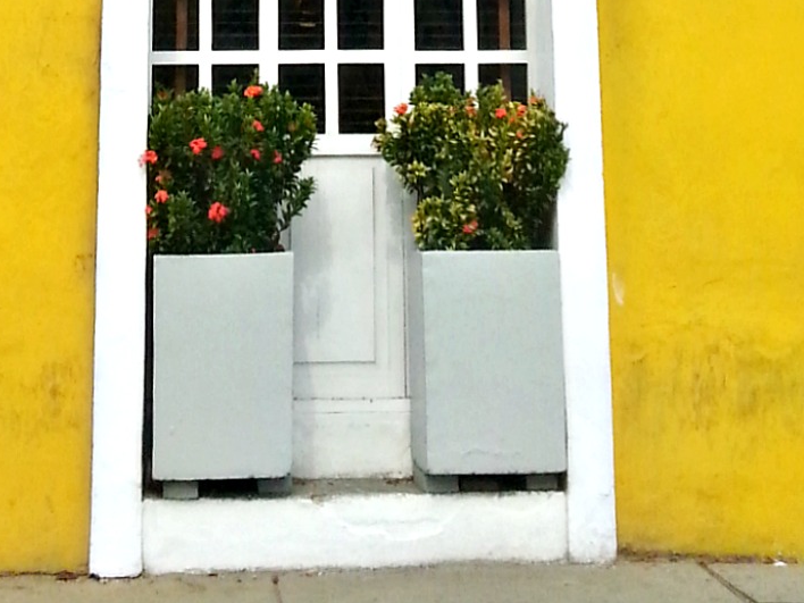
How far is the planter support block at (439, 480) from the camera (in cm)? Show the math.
Edge pixels: (413, 477), (460, 488)
True size ~ 18.0 cm
Size in the image = sqrt((460 - 413)**2 + (488 - 477)**2) = 48 px
Focal length ~ 1220 px
Distance from the camera = focal length * true size / size in the image = 1220 * 18.0 / 48 = 457.5 cm
